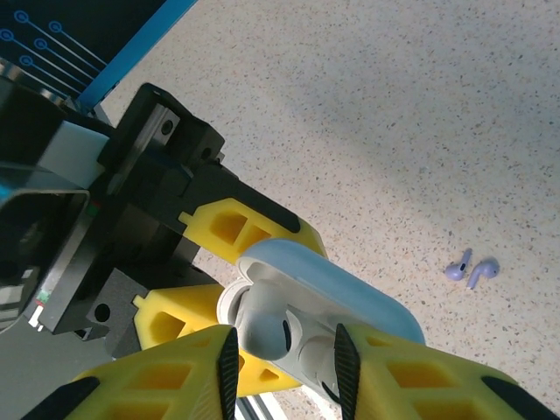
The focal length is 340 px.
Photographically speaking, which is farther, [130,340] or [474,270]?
[474,270]

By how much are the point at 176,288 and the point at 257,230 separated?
0.039 meters

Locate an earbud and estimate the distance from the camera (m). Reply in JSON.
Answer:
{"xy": [262, 325], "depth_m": 0.097}

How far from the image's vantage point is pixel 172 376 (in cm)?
7.0

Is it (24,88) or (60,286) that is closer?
(24,88)

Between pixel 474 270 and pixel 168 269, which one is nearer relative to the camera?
pixel 168 269

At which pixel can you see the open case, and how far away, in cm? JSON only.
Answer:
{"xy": [351, 292], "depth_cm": 9.2}

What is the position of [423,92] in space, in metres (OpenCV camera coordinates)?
(0.161, -0.137, 0.384)

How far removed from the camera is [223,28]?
0.521 meters

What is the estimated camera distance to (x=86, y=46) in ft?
1.912

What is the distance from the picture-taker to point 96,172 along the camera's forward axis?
121mm

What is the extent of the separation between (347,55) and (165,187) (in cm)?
39.1

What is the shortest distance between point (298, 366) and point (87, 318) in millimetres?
80

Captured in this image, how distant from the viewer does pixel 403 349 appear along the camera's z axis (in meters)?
0.072

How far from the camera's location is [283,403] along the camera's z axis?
0.366 meters

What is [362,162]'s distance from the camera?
393mm

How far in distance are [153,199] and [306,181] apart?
31.1cm

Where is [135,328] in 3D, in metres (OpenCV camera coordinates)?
(-0.048, 0.038, 0.113)

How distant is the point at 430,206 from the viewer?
355 millimetres
